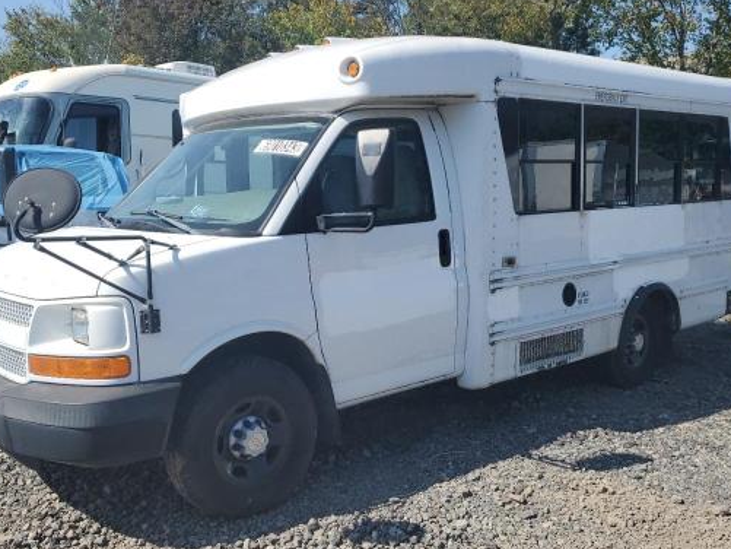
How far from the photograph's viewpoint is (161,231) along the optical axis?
449cm

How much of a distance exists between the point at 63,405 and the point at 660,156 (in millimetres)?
5147

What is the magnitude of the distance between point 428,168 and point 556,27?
17.8 metres

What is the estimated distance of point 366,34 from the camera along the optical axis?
25268mm

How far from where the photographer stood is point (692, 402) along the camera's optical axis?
6.48 metres

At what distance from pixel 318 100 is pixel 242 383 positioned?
1.70 metres

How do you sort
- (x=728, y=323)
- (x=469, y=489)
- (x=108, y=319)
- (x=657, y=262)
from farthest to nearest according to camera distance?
(x=728, y=323) > (x=657, y=262) > (x=469, y=489) > (x=108, y=319)

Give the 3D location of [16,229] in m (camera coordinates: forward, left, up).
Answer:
(4.51, 1.92, 0.25)

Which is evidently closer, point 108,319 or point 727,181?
point 108,319

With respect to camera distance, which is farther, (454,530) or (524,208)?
(524,208)

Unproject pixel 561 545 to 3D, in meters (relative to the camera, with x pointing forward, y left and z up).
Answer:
(4.07, -0.95, -1.32)

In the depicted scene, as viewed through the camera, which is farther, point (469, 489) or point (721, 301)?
point (721, 301)

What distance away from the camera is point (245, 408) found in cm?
424

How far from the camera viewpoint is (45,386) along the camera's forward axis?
12.8ft

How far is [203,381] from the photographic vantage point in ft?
13.4

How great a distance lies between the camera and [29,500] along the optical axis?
4.48 metres

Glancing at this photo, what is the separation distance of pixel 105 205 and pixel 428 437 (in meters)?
3.99

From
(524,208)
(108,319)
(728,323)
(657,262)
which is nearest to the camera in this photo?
(108,319)

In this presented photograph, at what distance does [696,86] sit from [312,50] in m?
3.76

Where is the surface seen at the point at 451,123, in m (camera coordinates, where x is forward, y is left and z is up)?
(5.33, -0.54, 0.96)

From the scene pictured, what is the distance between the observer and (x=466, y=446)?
537 cm

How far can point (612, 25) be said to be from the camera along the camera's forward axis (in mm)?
21413

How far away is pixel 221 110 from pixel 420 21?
1934cm
